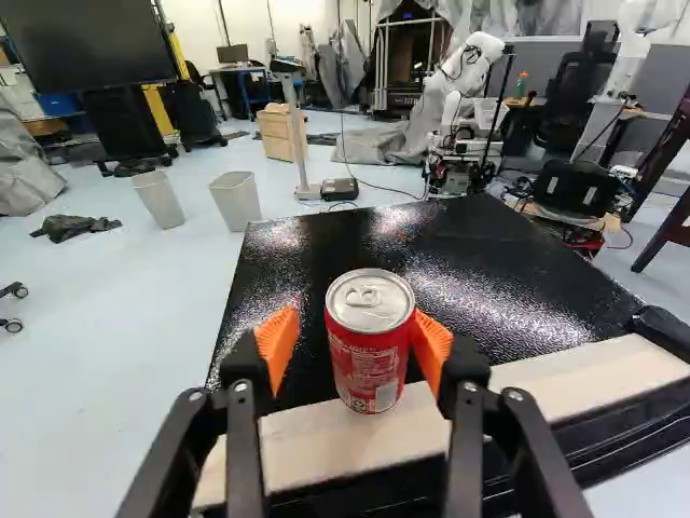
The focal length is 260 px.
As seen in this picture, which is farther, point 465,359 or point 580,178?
point 580,178

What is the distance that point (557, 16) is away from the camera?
2.673 metres

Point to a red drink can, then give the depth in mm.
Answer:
[367, 350], 152 mm

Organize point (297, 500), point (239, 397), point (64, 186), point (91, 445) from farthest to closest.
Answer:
point (64, 186) > point (91, 445) > point (297, 500) > point (239, 397)

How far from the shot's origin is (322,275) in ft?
1.122

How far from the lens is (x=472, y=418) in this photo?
105mm

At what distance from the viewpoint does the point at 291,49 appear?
640.6 cm

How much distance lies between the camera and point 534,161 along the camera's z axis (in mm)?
2591

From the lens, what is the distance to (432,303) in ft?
0.963

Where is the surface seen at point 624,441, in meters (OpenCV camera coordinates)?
(0.208, 0.133, 0.189)

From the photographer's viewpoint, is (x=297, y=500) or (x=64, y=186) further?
(x=64, y=186)

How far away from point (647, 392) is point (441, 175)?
2.189 metres

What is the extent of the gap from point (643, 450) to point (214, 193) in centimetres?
211.2

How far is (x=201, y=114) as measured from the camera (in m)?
3.805

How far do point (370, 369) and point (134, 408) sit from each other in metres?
1.306

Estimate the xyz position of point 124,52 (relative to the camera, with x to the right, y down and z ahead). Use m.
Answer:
(-2.285, -2.149, 2.444)

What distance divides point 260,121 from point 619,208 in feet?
11.165

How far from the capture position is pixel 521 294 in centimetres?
29.9
